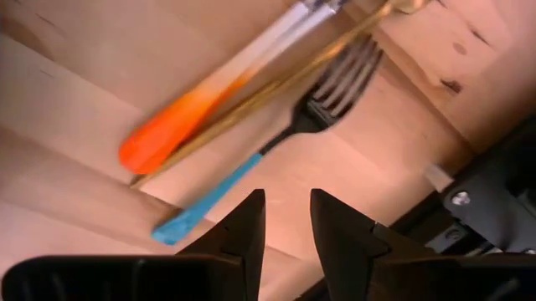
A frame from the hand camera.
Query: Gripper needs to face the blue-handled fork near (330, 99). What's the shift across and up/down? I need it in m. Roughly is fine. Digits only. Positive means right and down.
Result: [0.02, -0.03]
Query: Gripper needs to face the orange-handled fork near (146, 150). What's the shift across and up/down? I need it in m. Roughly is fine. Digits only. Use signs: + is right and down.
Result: [-0.07, -0.01]
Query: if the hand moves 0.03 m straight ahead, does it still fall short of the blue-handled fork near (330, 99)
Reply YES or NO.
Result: YES
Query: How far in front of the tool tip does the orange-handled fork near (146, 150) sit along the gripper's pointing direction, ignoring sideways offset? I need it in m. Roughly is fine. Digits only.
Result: 0.03
